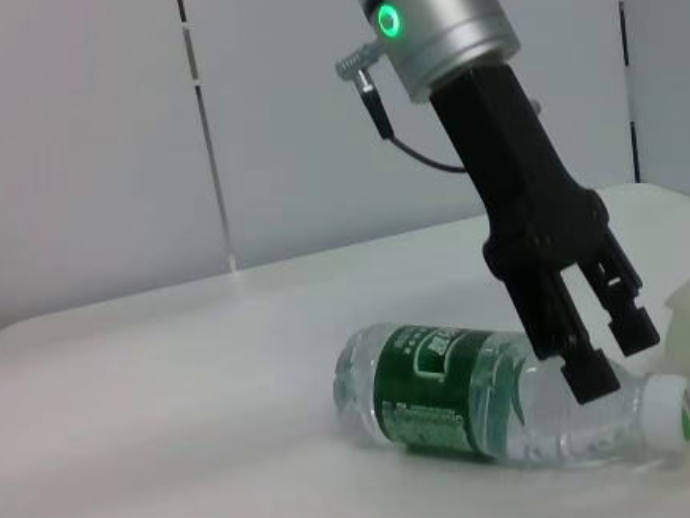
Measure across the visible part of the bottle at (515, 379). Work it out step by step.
Physical span ~ 6.2 cm
Edge pixels: (509, 466), (519, 333)
Apparent span = sqrt((519 - 509)**2 + (466 - 333)**2) = 133 px
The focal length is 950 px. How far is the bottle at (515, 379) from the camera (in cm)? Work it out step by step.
Depth = focal length * physical span / apparent span = 950 * 6.2 / 133 = 44.3 cm
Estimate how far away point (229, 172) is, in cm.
84.5
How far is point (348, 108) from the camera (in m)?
0.87
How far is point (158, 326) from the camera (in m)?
0.73
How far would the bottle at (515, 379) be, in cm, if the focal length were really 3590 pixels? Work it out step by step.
Depth = focal length * physical span / apparent span = 3590 * 6.2 / 133 = 167.4 cm
